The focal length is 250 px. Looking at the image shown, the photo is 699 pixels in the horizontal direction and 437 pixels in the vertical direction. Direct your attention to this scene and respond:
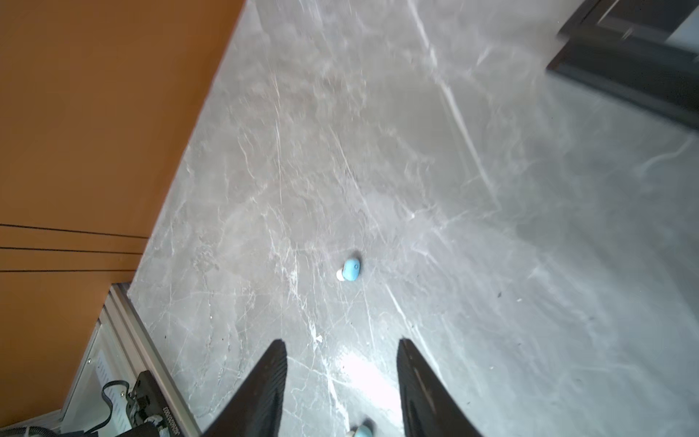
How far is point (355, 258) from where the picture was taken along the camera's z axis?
24.5 centimetres

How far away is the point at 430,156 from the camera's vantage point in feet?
0.77

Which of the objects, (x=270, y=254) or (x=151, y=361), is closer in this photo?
(x=270, y=254)

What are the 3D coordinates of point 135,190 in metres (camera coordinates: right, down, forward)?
(-0.396, -0.038, 0.471)

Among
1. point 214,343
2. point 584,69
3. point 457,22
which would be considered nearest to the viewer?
point 584,69

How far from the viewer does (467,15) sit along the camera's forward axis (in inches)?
9.54

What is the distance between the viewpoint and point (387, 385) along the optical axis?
0.713ft

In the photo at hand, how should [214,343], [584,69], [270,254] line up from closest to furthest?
[584,69] < [270,254] < [214,343]

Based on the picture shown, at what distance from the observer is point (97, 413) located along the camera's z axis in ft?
1.45

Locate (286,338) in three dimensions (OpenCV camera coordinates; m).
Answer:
(-0.062, 0.135, 0.277)

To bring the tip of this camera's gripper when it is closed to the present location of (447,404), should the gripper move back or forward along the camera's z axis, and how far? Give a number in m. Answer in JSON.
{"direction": "back", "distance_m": 0.032}

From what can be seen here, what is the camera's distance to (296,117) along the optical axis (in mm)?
331

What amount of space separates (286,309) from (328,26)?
0.35 metres

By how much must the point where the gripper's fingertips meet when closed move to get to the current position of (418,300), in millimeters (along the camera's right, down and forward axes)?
(69, 24, 123)

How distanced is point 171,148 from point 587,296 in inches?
24.67

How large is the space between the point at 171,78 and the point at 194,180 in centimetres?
19.2

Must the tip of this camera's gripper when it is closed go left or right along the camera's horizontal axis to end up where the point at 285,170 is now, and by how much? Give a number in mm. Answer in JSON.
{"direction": "left", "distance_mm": 73}

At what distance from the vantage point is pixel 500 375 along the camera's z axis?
18.1 cm

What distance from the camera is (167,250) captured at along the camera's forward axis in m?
0.43

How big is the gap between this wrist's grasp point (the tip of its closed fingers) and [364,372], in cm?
16.4

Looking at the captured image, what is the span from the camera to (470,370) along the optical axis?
19.1 centimetres

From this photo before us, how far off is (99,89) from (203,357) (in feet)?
1.39

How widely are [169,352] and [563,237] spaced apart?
50.3 centimetres

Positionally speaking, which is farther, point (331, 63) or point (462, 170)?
point (331, 63)

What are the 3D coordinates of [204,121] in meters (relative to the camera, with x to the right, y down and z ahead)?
(-0.247, -0.152, 0.444)

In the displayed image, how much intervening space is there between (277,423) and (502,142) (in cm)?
23.6

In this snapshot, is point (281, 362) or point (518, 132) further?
point (518, 132)
